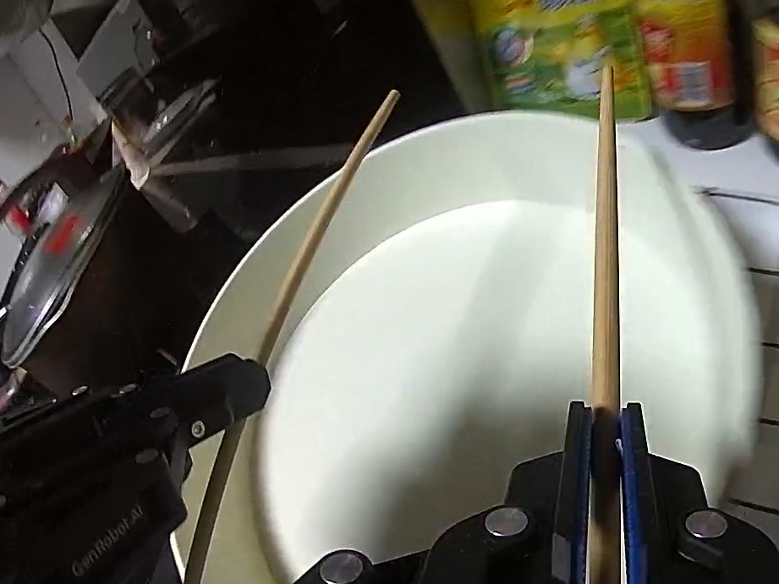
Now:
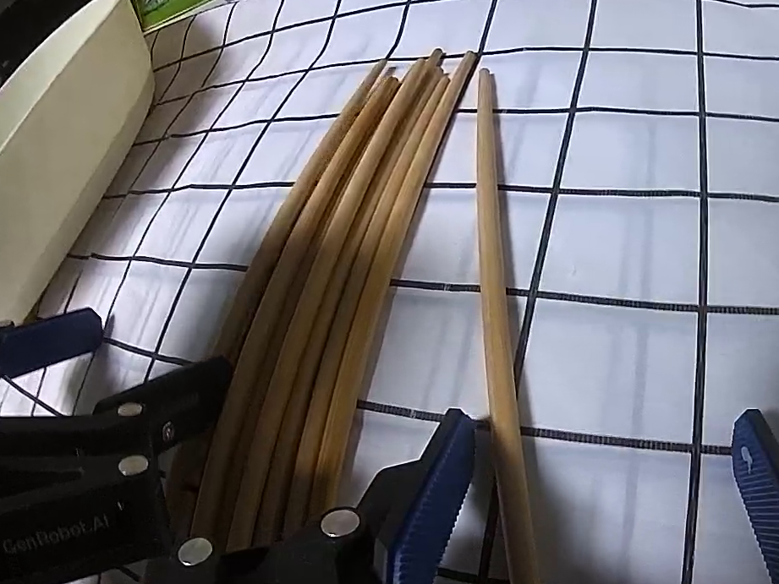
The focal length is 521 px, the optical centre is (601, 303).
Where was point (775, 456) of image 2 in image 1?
on the gripper
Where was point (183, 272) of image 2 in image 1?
out of view
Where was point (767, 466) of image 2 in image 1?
on the gripper
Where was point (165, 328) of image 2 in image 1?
out of view
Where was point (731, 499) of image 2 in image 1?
out of view
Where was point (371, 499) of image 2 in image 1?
on the gripper
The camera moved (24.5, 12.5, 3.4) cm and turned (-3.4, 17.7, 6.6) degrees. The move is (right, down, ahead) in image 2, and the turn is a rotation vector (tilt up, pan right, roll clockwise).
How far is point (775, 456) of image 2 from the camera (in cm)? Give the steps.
In image 1: it moves with the camera, so can't triangulate
Depth ≈ 9.5 cm
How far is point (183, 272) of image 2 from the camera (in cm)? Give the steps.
In image 1: out of view, so can't triangulate
Depth ≈ 15.4 cm
